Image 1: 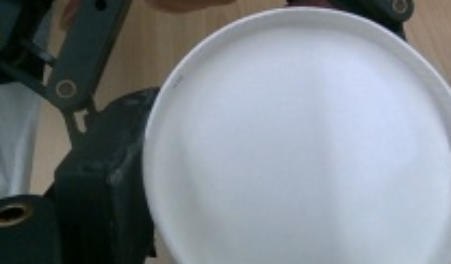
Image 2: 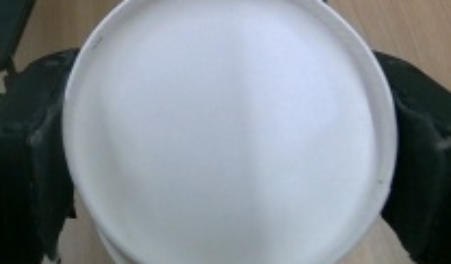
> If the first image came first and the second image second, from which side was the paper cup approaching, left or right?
right
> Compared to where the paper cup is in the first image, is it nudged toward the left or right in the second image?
left
